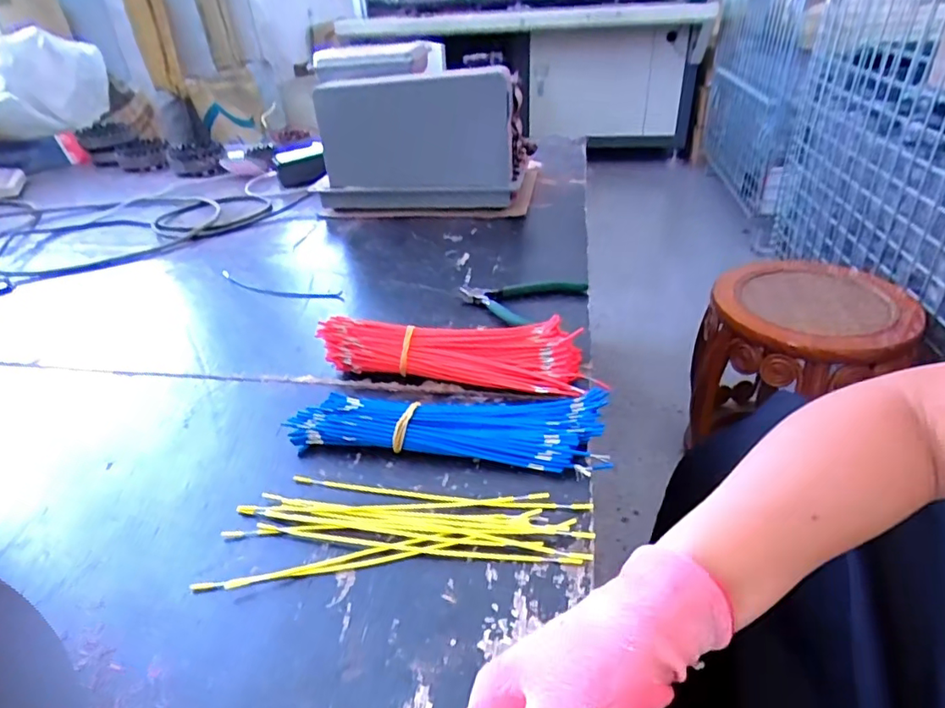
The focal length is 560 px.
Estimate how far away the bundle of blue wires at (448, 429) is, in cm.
47.4
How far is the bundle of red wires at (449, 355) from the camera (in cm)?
54.6
